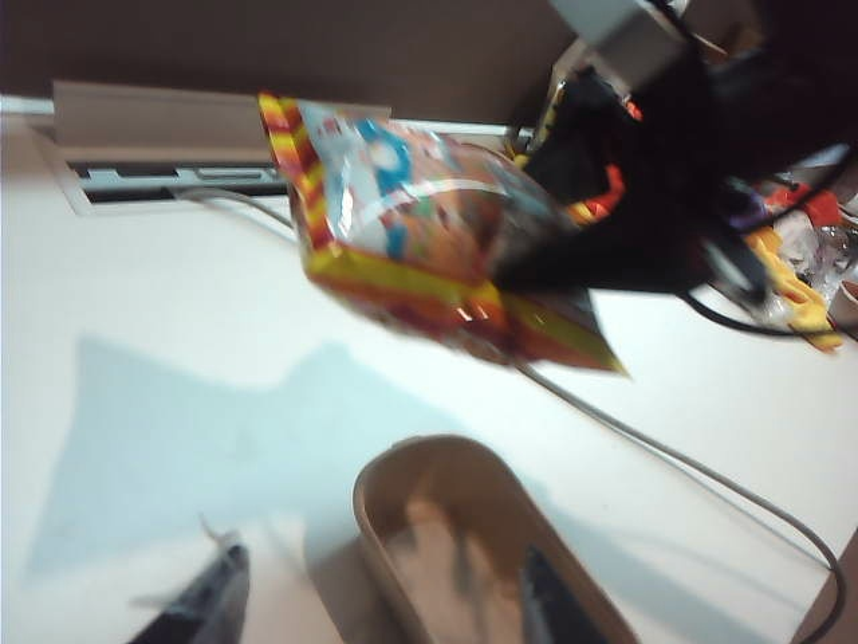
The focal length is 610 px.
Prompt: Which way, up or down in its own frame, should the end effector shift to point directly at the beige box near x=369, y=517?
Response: down

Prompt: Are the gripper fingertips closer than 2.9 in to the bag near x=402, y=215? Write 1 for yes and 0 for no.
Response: 0

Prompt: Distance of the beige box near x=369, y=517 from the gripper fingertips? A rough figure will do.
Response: 10 in

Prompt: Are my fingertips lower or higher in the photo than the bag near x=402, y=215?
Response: lower

